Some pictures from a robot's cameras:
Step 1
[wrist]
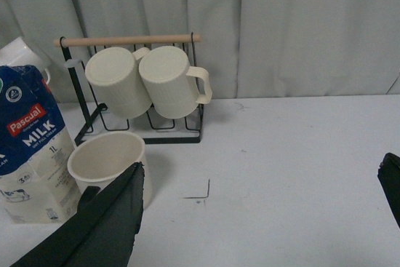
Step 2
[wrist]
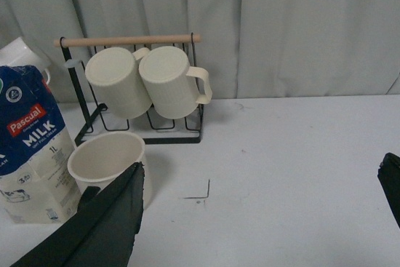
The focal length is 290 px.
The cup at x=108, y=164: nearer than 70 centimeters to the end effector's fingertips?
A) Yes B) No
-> A) Yes
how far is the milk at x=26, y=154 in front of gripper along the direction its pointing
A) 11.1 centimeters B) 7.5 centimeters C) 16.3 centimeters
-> C) 16.3 centimeters
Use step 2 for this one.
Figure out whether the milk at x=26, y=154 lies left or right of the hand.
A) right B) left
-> B) left
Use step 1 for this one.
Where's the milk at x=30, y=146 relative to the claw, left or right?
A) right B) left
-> B) left
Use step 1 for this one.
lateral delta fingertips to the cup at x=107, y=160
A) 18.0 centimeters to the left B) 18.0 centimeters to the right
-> A) 18.0 centimeters to the left
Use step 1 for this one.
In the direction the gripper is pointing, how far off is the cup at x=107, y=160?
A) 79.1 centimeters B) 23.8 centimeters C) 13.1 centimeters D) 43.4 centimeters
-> B) 23.8 centimeters
